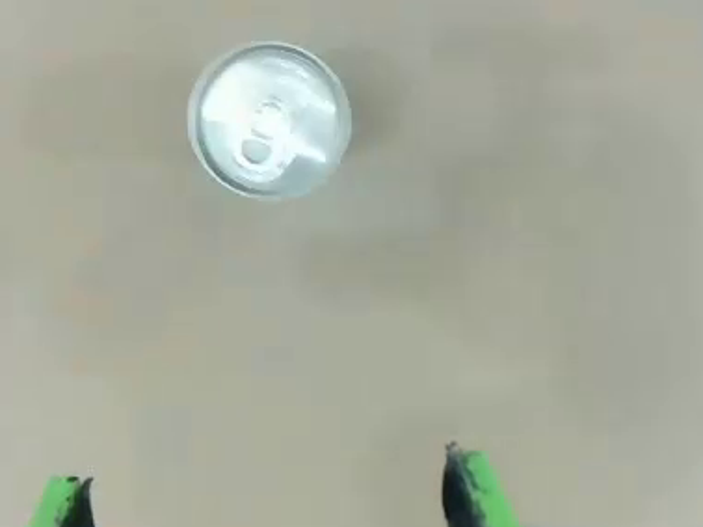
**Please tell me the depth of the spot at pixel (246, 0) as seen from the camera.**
0.329 m

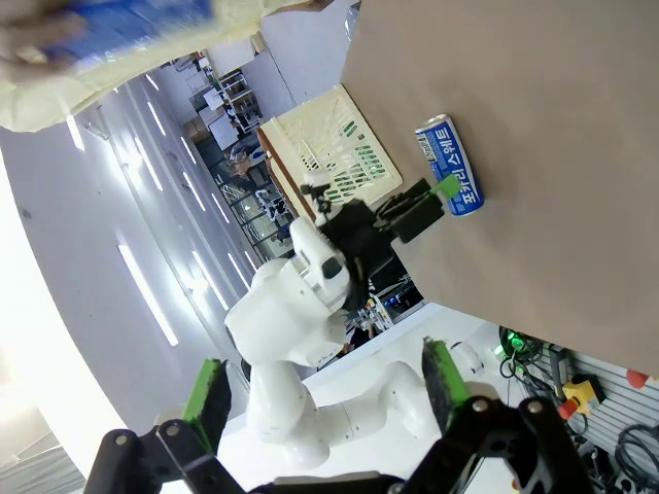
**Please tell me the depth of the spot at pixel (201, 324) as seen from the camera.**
4.310 m

